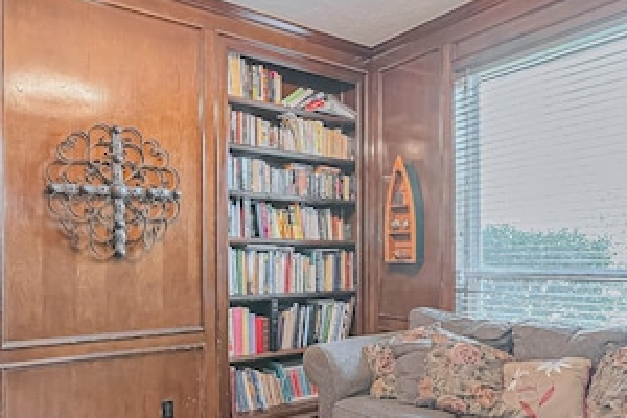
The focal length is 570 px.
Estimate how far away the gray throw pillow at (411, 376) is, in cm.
275.0
